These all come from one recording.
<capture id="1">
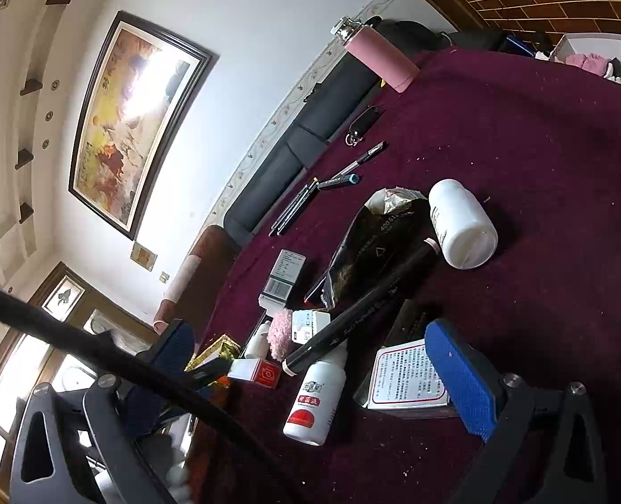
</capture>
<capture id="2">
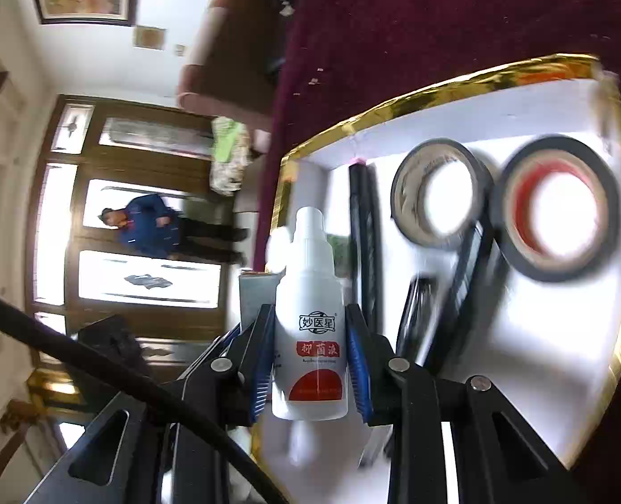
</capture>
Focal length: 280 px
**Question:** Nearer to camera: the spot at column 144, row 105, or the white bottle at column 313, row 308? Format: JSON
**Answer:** {"result": "white bottle at column 313, row 308"}

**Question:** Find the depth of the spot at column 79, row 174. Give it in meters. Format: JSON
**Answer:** {"result_m": 2.00}

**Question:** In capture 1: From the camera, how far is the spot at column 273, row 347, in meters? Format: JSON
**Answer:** {"result_m": 0.27}

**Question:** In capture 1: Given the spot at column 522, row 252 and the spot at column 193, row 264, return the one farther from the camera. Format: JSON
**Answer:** {"result": "spot at column 193, row 264"}

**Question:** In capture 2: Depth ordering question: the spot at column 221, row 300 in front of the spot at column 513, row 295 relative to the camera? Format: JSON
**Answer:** {"result": false}

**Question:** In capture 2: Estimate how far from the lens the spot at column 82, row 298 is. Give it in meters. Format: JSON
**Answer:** {"result_m": 2.07}

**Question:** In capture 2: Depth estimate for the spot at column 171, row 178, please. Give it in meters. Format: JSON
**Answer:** {"result_m": 2.55}

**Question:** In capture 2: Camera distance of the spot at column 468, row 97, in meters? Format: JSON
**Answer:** {"result_m": 0.09}

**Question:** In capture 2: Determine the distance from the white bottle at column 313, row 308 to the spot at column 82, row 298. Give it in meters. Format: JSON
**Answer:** {"result_m": 3.08}

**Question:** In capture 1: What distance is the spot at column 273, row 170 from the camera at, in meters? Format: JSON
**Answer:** {"result_m": 1.59}

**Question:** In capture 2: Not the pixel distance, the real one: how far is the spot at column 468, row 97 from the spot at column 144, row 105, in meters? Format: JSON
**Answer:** {"result_m": 3.27}

